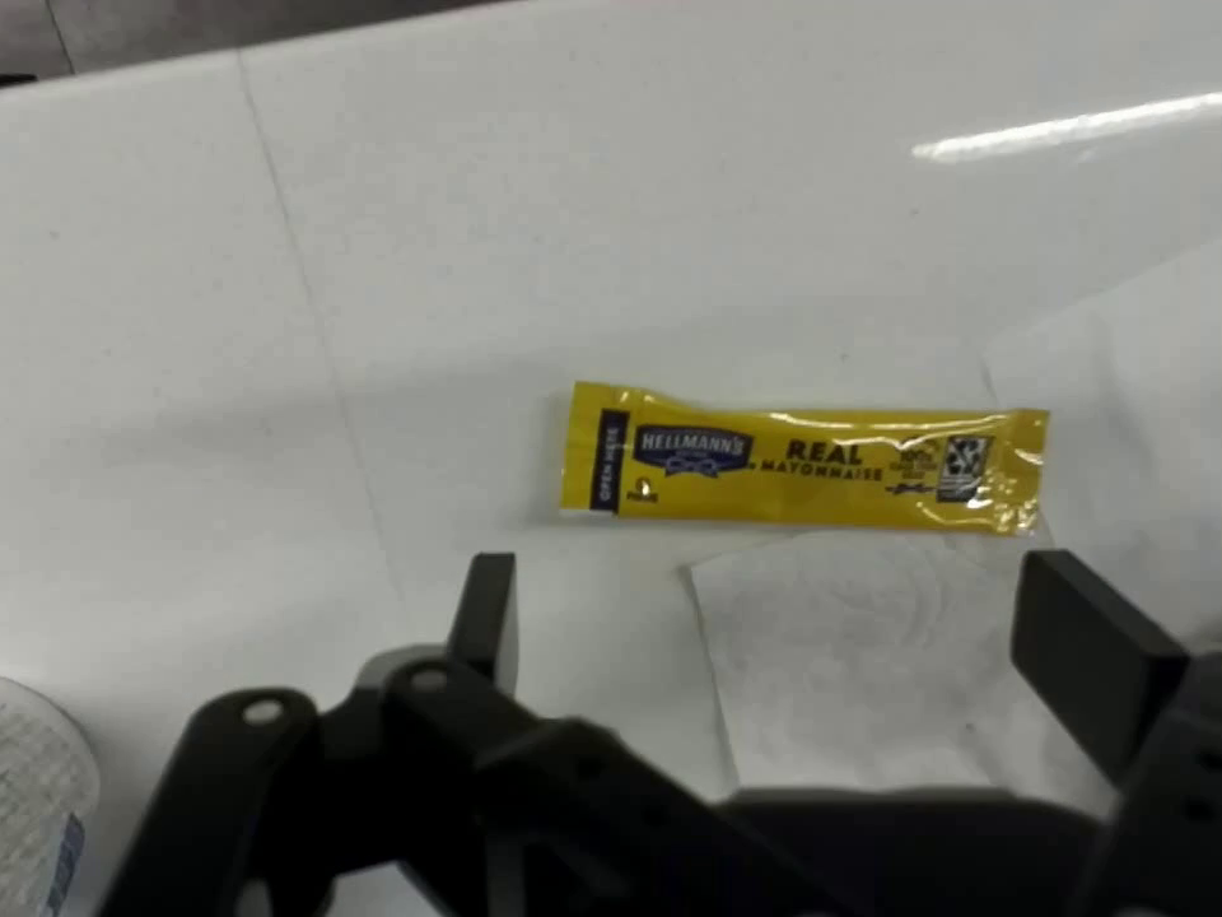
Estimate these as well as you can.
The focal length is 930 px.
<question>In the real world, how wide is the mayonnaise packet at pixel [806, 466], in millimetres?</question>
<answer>The mayonnaise packet at pixel [806, 466]: about 26 millimetres.</answer>
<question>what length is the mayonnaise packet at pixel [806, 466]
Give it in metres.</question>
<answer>I make the mayonnaise packet at pixel [806, 466] about 0.109 metres.</answer>
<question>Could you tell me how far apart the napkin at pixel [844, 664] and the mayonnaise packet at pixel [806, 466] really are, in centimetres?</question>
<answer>I get 6.0 centimetres.</answer>
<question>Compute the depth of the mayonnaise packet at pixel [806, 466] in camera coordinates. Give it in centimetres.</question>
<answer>About 20.4 centimetres.</answer>
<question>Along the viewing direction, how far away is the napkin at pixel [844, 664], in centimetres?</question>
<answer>Its depth is about 23.4 centimetres.</answer>
